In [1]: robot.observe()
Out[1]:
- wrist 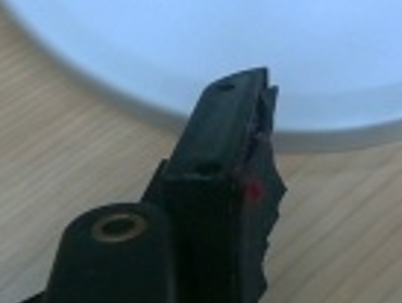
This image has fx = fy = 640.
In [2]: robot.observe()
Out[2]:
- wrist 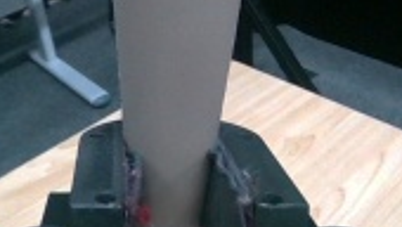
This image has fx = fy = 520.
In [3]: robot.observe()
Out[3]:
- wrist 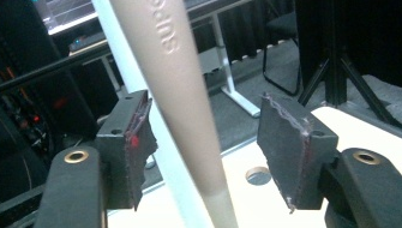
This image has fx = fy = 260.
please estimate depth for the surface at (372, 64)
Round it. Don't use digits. One hundred thirty centimetres
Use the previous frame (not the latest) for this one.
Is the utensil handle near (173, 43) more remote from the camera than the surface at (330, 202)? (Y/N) N
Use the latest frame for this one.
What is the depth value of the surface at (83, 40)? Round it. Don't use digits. One hundred thirty-four centimetres
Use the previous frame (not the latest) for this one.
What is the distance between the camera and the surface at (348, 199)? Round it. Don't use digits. Forty-six centimetres
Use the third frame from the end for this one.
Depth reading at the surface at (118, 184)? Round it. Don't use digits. Eighteen centimetres
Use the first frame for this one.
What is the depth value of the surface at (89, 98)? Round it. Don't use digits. Nineteen centimetres
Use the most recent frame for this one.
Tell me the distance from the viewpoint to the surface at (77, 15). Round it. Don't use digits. One hundred forty-three centimetres
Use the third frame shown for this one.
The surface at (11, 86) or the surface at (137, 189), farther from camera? The surface at (11, 86)
